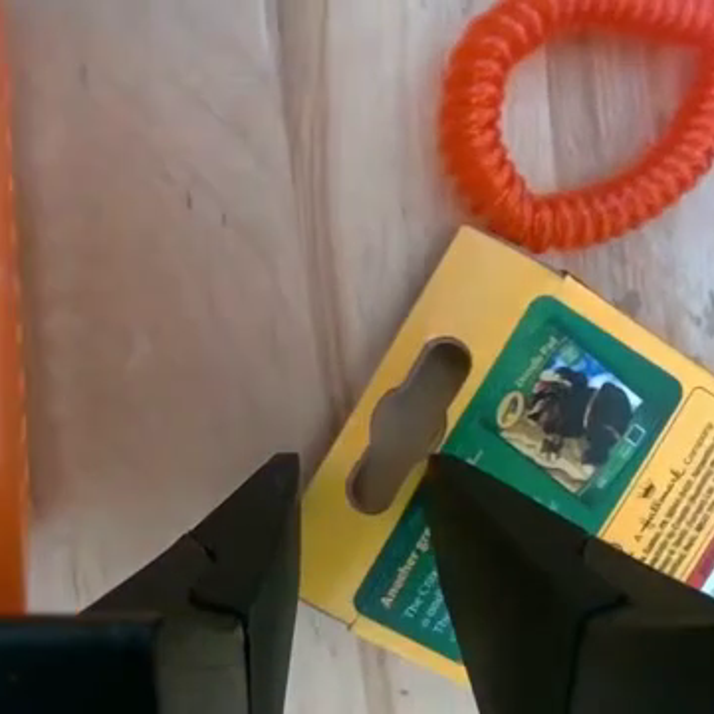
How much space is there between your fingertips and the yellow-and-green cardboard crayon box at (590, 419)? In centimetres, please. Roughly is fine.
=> About 4cm.
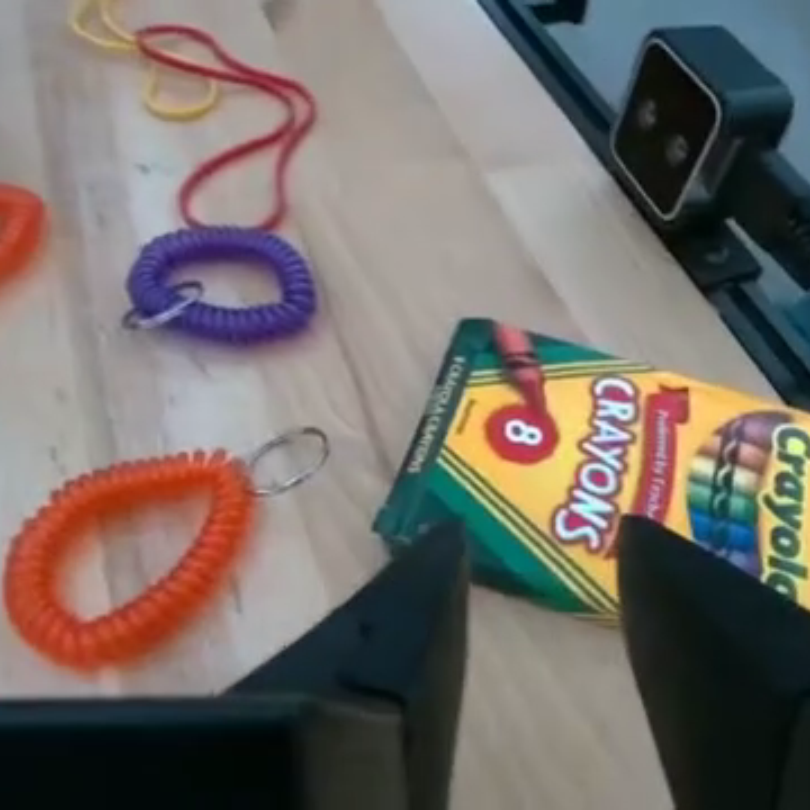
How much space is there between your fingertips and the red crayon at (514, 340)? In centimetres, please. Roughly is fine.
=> About 10cm.
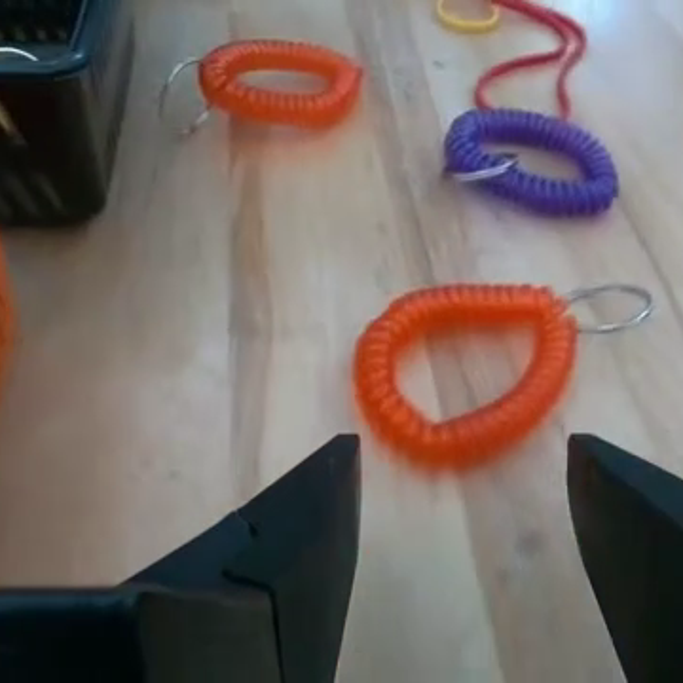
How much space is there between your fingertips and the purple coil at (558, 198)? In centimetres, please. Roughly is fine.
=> About 10cm.
